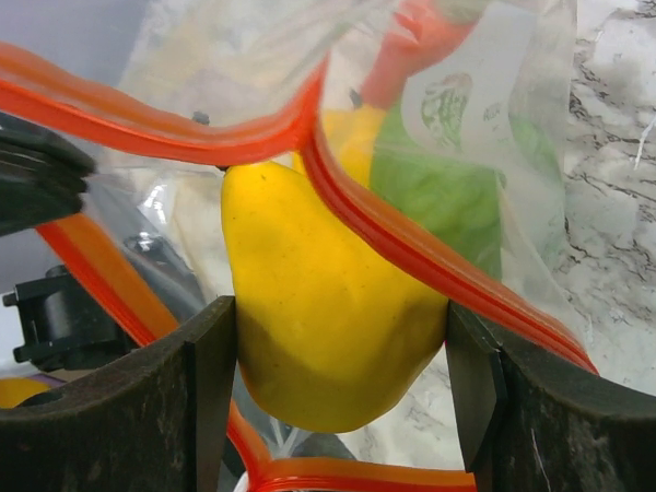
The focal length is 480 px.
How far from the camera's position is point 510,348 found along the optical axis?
3.69 inches

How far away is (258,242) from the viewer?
0.422 ft

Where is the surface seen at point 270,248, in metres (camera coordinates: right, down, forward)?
(-0.015, 0.001, 0.127)

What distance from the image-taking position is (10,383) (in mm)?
686

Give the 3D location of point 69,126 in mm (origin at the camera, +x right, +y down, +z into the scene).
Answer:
(-48, -22, 92)

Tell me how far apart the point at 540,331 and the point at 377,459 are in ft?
0.904

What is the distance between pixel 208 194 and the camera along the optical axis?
19.45 inches

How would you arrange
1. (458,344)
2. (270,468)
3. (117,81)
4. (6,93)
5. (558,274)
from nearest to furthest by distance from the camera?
(6,93) < (458,344) < (270,468) < (558,274) < (117,81)

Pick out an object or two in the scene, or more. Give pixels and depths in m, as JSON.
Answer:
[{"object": "yellow toy fruit", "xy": [326, 299], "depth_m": 0.122}]

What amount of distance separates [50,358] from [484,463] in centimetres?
39.9

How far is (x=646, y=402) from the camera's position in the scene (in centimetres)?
6.2

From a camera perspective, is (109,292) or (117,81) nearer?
(109,292)

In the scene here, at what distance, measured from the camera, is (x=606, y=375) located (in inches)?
10.27

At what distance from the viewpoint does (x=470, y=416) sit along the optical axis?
110mm

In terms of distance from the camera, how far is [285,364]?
0.417 feet

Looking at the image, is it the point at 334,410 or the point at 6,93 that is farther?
the point at 334,410

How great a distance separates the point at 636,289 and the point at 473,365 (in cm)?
20.1

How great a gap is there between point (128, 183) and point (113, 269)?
19.54 inches
